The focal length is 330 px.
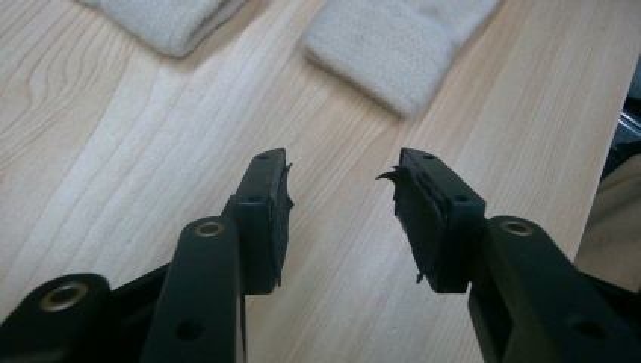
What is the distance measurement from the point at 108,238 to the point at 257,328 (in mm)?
77

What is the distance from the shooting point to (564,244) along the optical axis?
179 millimetres

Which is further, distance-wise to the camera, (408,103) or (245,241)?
(408,103)

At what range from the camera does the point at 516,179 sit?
0.185 metres

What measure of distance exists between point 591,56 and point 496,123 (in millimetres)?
96

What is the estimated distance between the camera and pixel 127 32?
17.2cm

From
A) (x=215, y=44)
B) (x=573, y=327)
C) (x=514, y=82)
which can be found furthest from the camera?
(x=514, y=82)

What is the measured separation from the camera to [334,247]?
0.159 m

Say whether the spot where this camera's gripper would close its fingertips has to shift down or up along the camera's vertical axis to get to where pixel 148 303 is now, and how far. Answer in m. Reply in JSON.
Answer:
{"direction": "down", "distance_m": 0.023}

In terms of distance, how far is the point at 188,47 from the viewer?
0.168 m

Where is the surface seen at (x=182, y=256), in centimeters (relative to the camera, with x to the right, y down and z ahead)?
(-2.8, 1.5, 6.6)

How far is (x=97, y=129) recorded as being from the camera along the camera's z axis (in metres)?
0.156

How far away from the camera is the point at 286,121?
0.566 ft

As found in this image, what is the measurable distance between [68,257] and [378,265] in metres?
0.138

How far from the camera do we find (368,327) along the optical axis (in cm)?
15.2

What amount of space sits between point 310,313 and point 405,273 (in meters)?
0.050

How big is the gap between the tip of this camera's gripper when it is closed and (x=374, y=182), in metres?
0.062

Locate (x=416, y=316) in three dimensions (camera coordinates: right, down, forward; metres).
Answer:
(0.046, 0.065, 0.157)

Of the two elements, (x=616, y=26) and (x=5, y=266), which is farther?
(x=616, y=26)

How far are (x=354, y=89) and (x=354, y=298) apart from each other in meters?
0.111

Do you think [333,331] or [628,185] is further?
[628,185]

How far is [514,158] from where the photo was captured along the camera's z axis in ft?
0.618

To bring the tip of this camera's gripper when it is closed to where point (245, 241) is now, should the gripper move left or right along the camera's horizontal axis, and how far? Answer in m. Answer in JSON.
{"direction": "left", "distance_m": 0.028}

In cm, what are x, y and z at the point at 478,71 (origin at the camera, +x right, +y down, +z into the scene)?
(9.7, -6.7, 20.0)

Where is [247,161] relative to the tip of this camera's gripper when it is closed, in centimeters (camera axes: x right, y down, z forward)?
(-4.6, -1.2, 5.2)

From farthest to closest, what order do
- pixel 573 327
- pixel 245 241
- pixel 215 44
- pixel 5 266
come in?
pixel 215 44 > pixel 5 266 > pixel 245 241 > pixel 573 327
